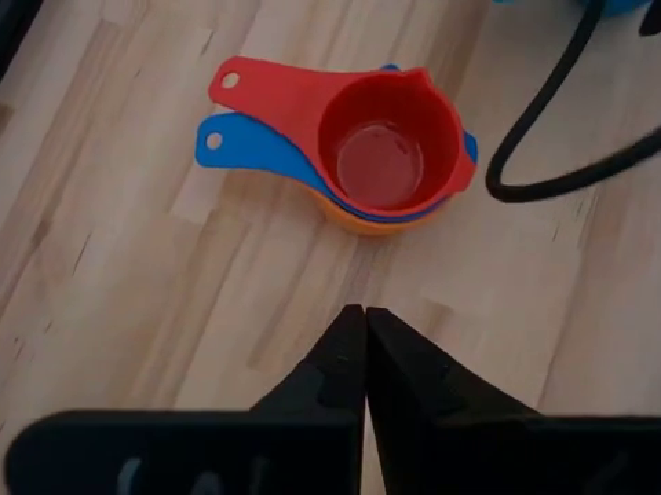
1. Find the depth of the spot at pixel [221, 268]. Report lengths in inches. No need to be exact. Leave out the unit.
11
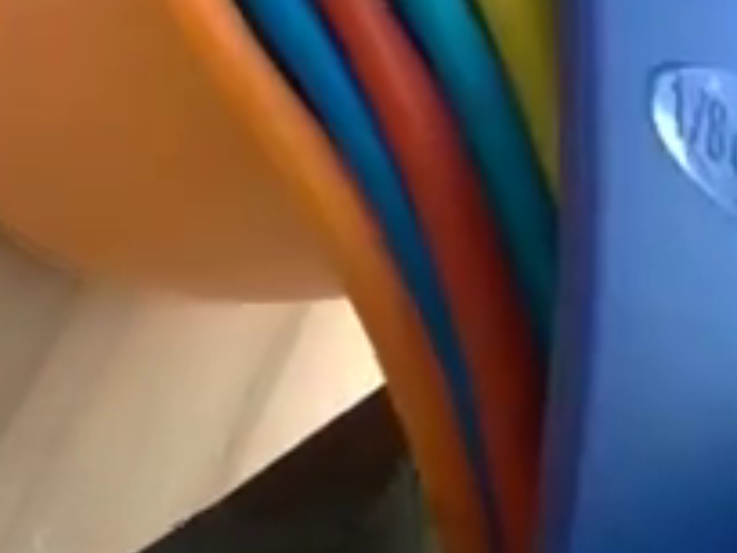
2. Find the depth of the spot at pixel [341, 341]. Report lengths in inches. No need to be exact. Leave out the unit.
6
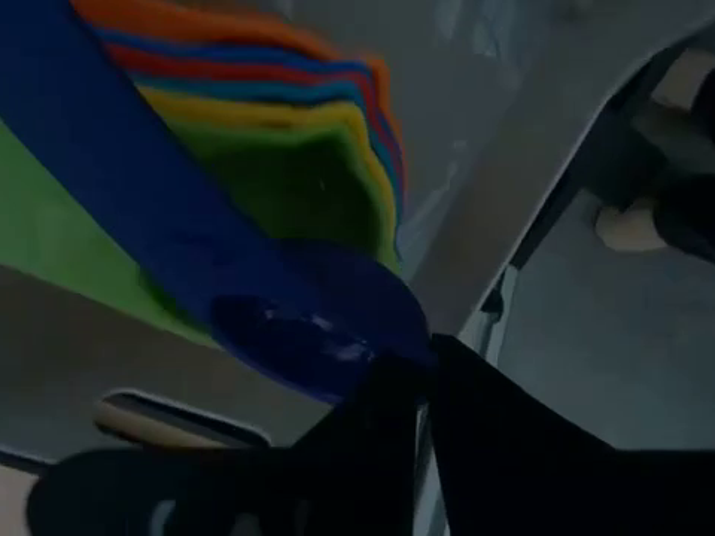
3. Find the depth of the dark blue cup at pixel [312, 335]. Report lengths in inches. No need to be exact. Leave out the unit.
4
